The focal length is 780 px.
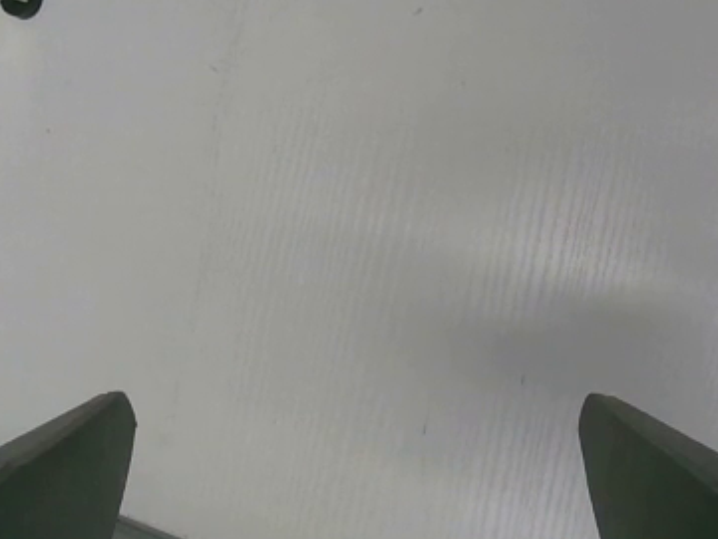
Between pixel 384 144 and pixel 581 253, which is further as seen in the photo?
pixel 384 144

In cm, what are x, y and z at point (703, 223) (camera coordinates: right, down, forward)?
(12.6, -1.7, 28.6)

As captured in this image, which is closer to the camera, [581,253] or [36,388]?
[581,253]

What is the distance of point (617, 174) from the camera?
0.976 ft

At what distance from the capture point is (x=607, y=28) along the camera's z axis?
0.981ft

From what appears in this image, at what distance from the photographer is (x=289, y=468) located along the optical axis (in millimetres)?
350

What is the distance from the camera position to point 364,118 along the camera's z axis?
13.22 inches

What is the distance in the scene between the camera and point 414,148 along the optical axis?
1.074 feet

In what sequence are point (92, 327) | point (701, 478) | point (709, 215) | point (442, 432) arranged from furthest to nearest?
point (92, 327) > point (442, 432) > point (709, 215) > point (701, 478)

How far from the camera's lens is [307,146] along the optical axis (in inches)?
13.62

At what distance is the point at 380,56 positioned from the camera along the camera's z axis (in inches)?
13.11

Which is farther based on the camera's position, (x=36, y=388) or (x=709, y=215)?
(x=36, y=388)

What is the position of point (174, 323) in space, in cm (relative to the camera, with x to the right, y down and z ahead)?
(-8.9, 2.6, 37.3)

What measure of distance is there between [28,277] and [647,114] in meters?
0.309

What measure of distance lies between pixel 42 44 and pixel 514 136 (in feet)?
0.813

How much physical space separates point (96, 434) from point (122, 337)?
264 mm

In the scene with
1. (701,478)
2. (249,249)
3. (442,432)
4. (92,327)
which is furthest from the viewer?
(92,327)

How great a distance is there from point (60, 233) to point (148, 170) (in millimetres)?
63

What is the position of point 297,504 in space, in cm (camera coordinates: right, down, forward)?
(-2.8, 10.7, 34.8)

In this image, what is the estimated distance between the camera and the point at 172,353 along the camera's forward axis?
37.4 cm

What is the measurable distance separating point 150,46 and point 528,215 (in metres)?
0.198

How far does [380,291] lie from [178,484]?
0.468 ft

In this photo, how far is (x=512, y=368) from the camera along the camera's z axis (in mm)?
312
